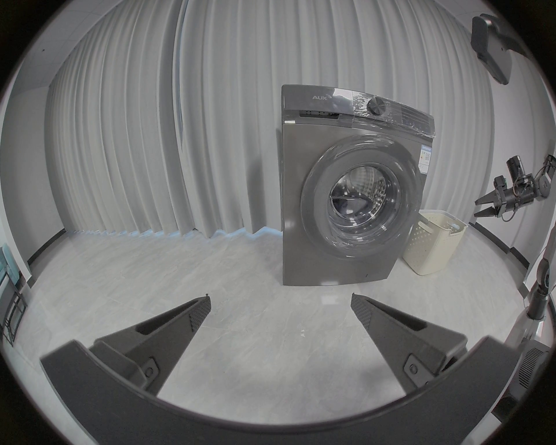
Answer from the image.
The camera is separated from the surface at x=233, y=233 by 1.224 metres.
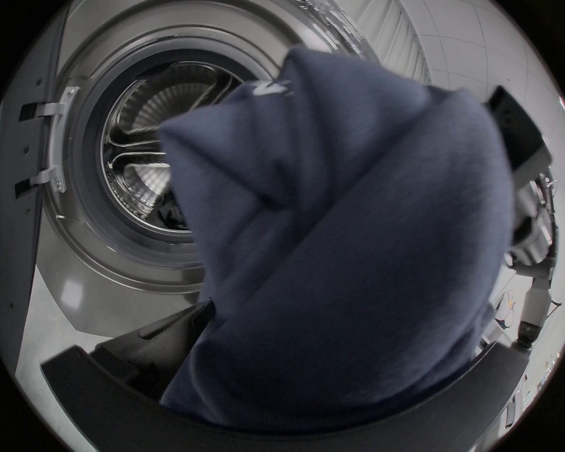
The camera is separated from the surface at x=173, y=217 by 0.299 metres.
